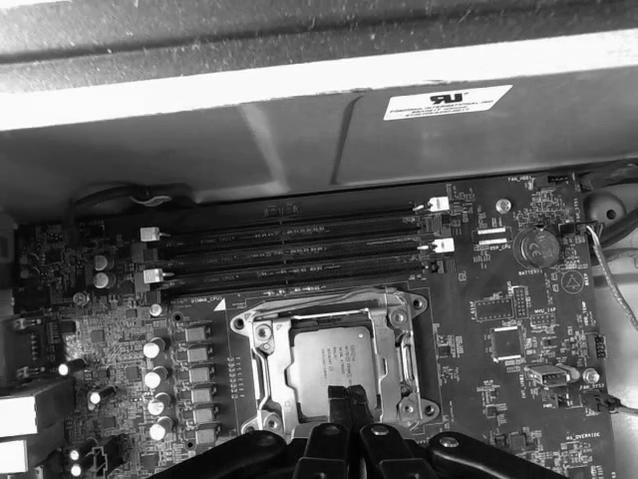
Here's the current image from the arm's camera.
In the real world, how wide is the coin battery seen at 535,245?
2.3 cm

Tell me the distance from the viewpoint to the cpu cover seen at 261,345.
20.2 cm

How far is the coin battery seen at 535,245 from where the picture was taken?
20.4 cm

